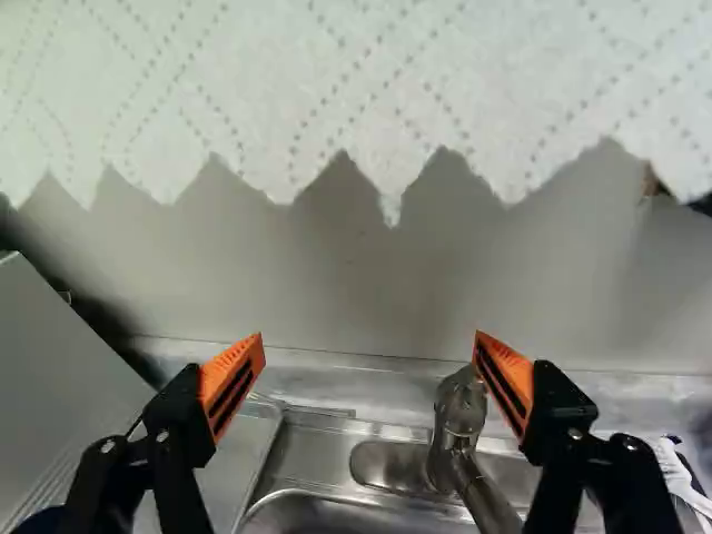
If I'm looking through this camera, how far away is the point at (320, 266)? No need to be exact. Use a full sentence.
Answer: The z-distance from the camera to the point at (320, 266) is 31cm.
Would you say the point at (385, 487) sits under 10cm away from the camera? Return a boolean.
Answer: false
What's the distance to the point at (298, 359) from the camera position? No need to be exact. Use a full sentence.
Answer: The image puts the point at (298, 359) at a depth of 41cm.
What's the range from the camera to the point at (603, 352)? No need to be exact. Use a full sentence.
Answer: The point at (603, 352) sits 33cm from the camera.
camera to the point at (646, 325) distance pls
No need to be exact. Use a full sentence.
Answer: The range from the camera to the point at (646, 325) is 30cm.
